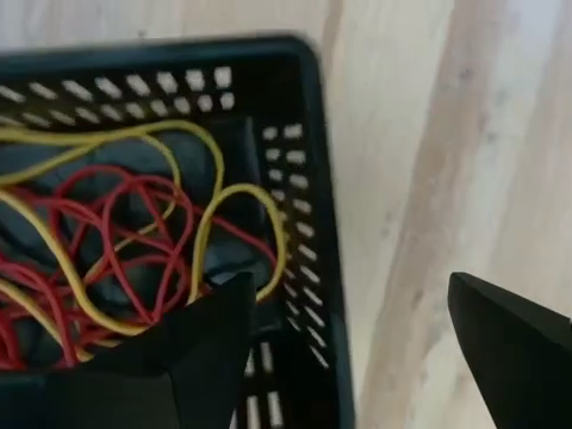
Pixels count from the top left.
What's the depth of the point at [267, 192] in this frame in millimeters? A rough figure will do.

136 millimetres.

how much behind the point at [215, 340] is the point at [23, 44]
(Unit: millimeters) A rough figure will do.

57 millimetres.

How far does the point at [542, 84] lie from the point of view of this shot in millimeters? A rough figure will do.

156 millimetres.

How far away from the viewer does the point at [306, 387] sit in millimeters? A rough figure will do.

127 millimetres.

what depth is the point at [340, 315] at
(Unit: millimeters) A rough figure will do.

107 millimetres.

How far away from the viewer does the point at [154, 125] sit in millimeters? A rough figure will do.

131 millimetres.

Tell me how far it is between the point at [23, 44] and the point at [215, 340]. (Unit: millimeters) A rough figure will do.

120 millimetres.

